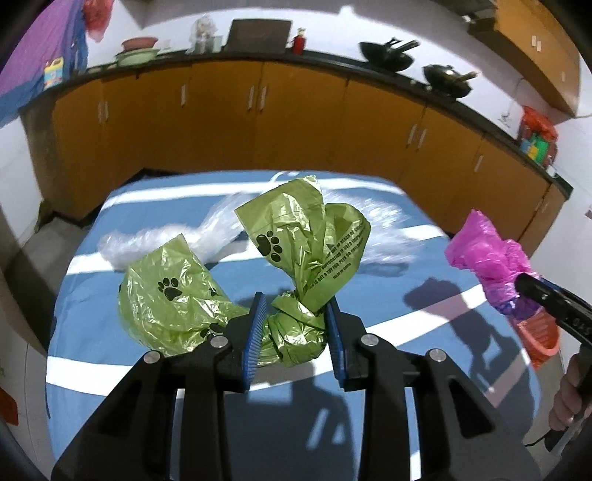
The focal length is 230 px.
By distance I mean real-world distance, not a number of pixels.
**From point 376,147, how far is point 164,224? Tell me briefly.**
Roughly 99.3 cm in a straight line.

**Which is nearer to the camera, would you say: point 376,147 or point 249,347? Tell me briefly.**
Point 249,347 is nearer.

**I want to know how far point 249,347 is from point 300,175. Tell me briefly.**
approx 36.5 cm

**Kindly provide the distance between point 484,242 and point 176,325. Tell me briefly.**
They're about 21.9 cm apart.

